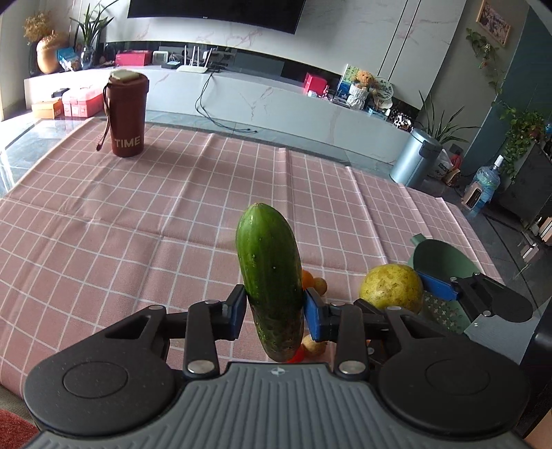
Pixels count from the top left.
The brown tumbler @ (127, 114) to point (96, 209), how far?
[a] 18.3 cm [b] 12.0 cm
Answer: [a] 18.3 cm
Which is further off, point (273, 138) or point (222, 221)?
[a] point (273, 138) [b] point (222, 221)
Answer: [a] point (273, 138)
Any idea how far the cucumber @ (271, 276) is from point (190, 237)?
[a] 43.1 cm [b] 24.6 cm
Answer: [b] 24.6 cm
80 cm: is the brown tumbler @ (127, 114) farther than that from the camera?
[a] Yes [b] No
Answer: [b] No
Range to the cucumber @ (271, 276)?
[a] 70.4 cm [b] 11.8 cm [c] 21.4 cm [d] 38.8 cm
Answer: [b] 11.8 cm
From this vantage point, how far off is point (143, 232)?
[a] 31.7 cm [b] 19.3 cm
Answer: [a] 31.7 cm
